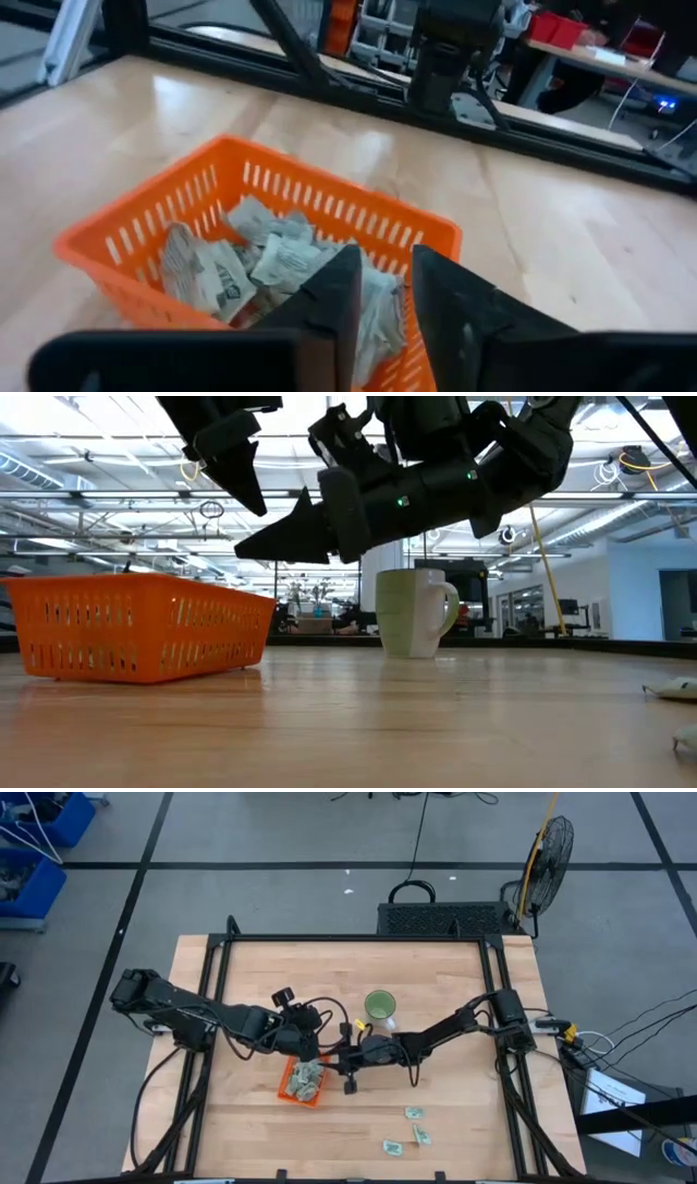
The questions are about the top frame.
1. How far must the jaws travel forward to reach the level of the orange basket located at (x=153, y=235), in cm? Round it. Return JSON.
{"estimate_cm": 6}
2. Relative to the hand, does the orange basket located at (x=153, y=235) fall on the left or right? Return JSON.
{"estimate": "left"}
